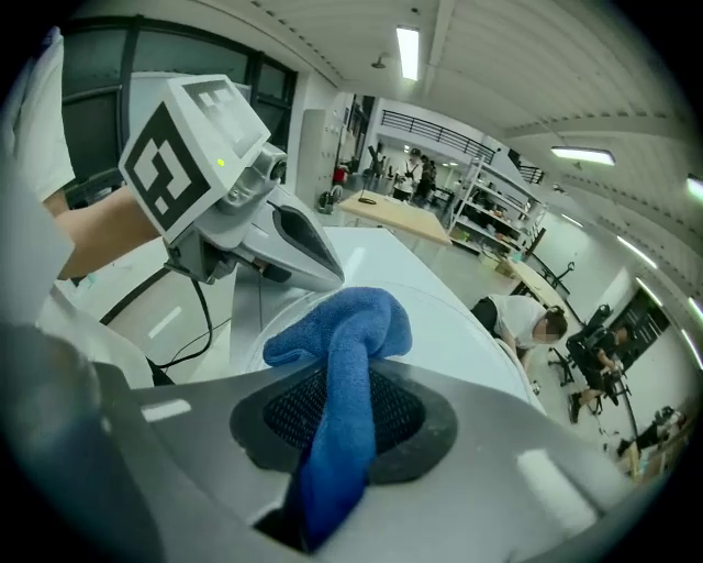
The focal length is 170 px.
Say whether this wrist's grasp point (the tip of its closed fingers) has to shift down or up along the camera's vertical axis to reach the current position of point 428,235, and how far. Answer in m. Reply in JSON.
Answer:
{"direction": "up", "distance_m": 0.373}

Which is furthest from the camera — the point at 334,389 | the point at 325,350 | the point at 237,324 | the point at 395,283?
the point at 395,283

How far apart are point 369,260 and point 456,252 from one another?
3.654 meters

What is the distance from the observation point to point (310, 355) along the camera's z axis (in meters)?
0.100

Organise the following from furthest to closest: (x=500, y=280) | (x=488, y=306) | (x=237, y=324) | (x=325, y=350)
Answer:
(x=500, y=280), (x=488, y=306), (x=237, y=324), (x=325, y=350)

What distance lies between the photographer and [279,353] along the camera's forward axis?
0.105 metres

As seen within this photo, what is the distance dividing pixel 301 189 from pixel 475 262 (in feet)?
12.607

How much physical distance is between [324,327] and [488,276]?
379.1 centimetres

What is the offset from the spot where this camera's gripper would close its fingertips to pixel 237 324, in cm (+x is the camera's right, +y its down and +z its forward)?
(-9.9, -0.6, 2.9)

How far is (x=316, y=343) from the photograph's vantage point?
0.332 ft

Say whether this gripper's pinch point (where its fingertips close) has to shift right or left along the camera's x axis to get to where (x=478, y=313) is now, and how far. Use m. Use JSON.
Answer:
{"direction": "right", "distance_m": 1.124}

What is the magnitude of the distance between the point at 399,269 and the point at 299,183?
328.5cm

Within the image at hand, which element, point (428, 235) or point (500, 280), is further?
point (500, 280)

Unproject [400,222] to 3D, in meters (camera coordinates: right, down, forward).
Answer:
(0.416, -0.433, 1.293)

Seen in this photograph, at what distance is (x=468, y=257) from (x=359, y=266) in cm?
382.8

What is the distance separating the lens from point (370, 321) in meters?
0.089

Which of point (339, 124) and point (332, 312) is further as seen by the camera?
point (339, 124)

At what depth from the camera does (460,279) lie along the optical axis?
2378 millimetres

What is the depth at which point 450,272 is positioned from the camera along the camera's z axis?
2472 mm

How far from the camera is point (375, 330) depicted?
8.7 cm

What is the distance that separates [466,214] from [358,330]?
13.927 ft

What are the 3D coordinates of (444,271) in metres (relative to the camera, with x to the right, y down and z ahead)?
(1.527, -0.067, 2.452)

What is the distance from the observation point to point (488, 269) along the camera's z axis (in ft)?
9.539

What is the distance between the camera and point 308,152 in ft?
8.028

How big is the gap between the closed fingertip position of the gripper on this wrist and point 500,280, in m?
4.055

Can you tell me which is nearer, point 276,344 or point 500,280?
point 276,344

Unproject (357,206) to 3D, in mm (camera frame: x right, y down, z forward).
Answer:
(67, -599, 1367)
